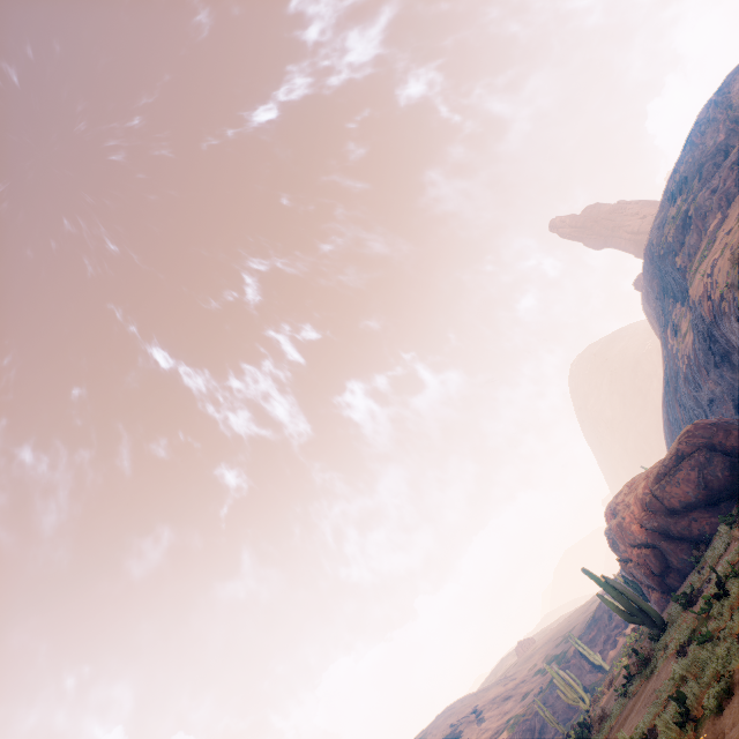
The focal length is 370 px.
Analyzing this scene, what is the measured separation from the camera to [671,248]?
5172cm

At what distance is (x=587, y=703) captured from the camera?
92.8 ft

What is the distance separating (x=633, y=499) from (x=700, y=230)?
39910 millimetres

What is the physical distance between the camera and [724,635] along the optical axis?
6246 mm

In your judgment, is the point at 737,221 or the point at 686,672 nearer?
the point at 686,672

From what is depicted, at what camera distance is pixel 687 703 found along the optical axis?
5.66m

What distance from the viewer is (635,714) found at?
9.58m

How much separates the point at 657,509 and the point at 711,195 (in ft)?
138

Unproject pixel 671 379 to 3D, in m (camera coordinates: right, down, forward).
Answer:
(44.18, 1.44, 54.06)

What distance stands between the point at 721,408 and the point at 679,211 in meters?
30.7

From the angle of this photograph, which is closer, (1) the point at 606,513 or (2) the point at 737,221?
(1) the point at 606,513

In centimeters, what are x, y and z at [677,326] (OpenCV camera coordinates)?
(4305, -606, 5169)

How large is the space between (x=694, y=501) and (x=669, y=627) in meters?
9.60

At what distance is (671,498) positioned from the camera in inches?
788

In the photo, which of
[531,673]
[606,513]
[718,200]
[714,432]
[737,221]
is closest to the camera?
[714,432]

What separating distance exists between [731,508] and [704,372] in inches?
1025

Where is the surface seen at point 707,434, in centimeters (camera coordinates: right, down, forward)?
(1824, 352, 1995)

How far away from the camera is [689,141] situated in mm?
55094

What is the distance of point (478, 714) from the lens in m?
59.2

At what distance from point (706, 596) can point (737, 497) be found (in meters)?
15.0

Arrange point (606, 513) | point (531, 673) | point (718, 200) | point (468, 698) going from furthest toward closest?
1. point (468, 698)
2. point (531, 673)
3. point (718, 200)
4. point (606, 513)

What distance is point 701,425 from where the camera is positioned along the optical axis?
20469mm

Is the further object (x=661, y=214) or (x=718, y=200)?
(x=661, y=214)
